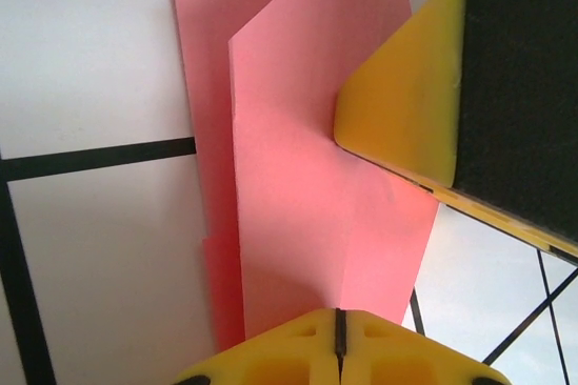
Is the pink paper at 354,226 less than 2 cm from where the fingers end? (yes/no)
No.
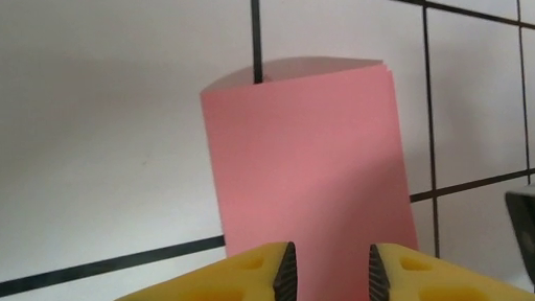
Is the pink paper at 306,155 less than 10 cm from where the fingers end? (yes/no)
Yes.
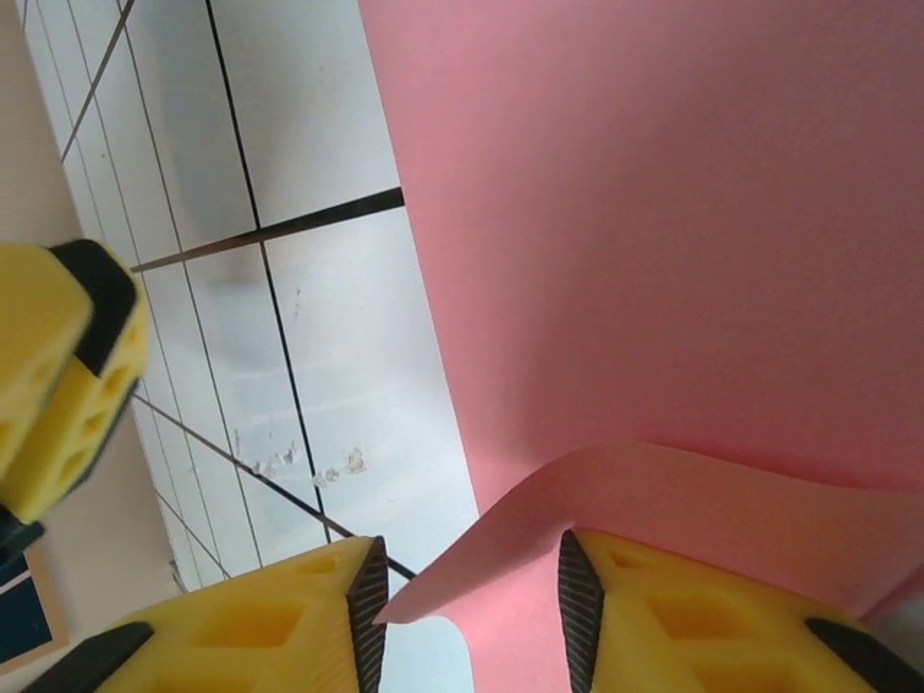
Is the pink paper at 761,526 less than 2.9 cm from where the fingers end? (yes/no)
No.
